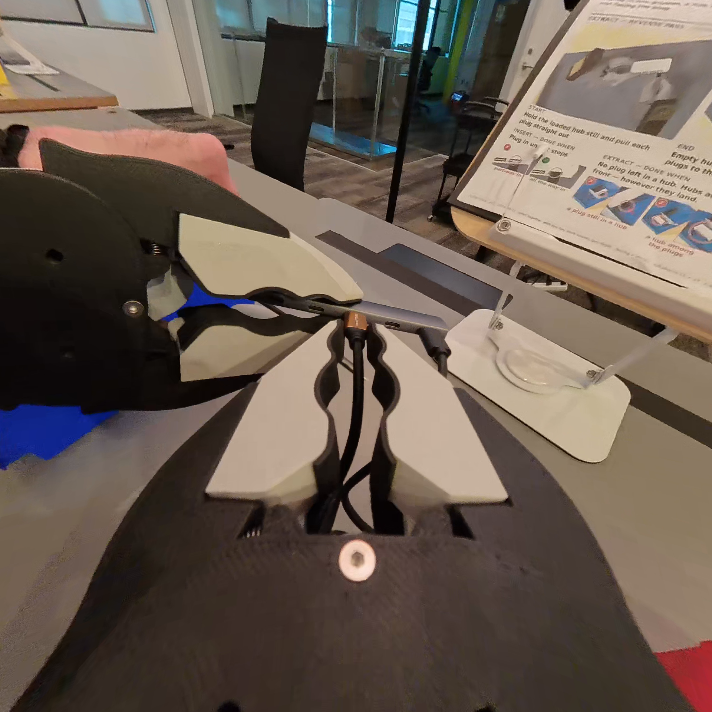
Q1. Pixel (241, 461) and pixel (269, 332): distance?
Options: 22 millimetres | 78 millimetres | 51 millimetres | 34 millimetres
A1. 78 millimetres

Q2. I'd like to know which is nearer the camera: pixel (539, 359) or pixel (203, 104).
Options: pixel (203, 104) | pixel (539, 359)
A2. pixel (539, 359)

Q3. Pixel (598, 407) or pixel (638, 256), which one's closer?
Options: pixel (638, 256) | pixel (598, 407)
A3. pixel (638, 256)

